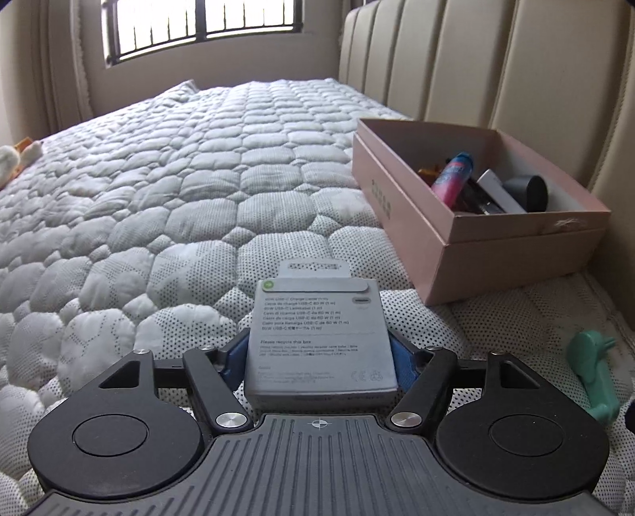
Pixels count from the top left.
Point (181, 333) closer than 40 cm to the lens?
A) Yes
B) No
A
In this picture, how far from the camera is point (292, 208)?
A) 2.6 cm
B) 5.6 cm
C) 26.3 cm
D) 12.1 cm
C
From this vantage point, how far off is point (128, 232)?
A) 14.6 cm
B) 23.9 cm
B
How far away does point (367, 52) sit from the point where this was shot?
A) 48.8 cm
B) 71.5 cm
B
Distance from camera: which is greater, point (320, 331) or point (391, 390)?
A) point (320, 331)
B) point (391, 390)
A
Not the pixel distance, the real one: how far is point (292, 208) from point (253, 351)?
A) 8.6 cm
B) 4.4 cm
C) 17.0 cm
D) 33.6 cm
C
